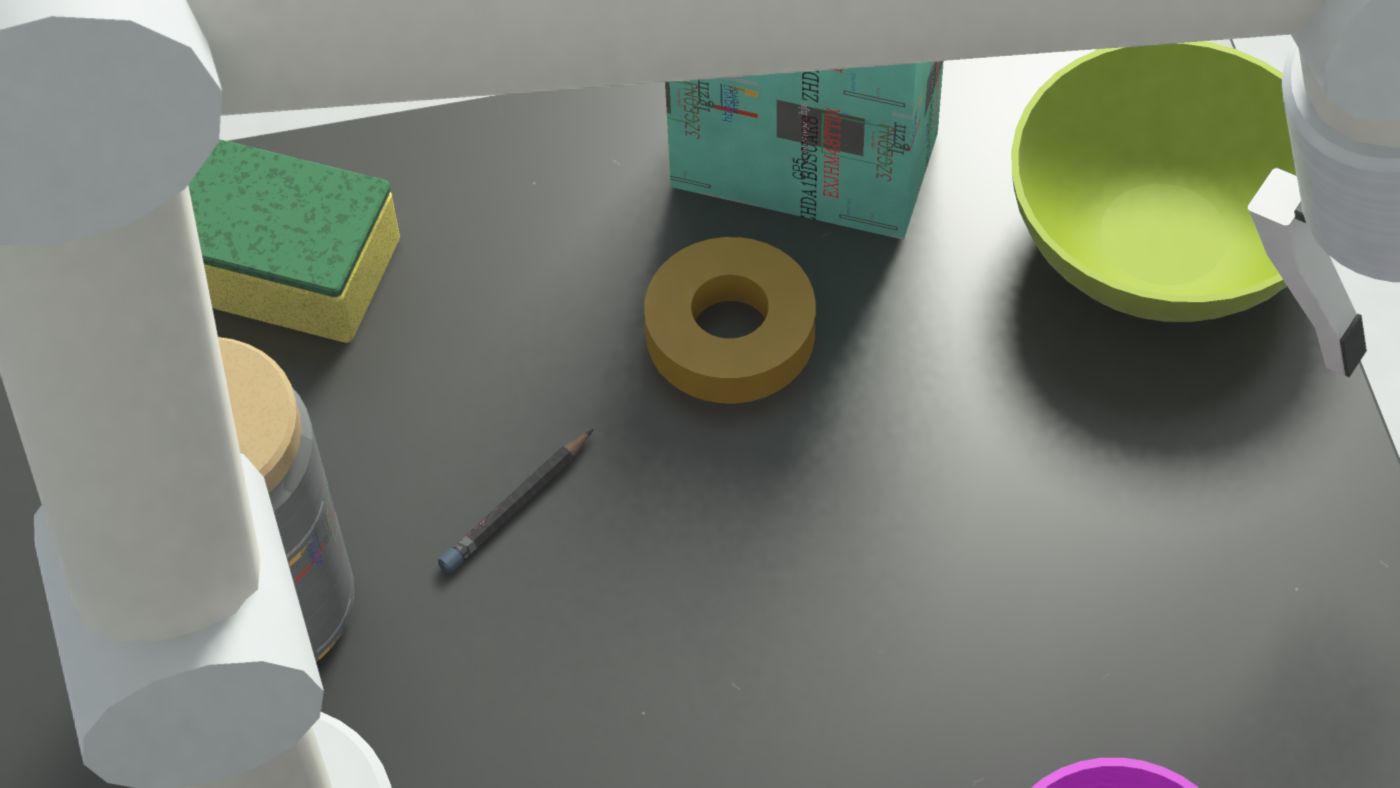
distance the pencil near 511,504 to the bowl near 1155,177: 0.31 meters
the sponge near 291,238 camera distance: 1.10 meters
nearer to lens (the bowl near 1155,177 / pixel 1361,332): Pixel 1361,332
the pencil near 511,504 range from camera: 1.06 meters
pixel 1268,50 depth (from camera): 2.21 meters
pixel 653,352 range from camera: 1.10 meters
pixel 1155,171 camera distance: 1.15 meters
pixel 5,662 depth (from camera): 1.04 meters
